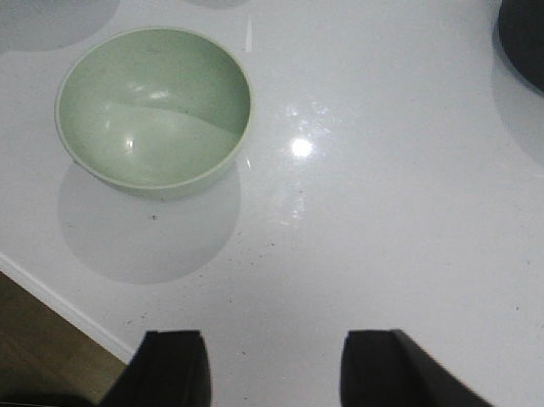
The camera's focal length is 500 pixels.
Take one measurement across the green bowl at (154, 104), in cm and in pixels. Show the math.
Actual size ≈ 13.0 cm
Edge pixels: (58, 95), (247, 123)
Size in pixels = √((247 - 58)² + (123 - 95)²) = 191 px
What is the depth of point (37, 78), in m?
0.42
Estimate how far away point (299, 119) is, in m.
0.42
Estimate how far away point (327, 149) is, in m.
0.41
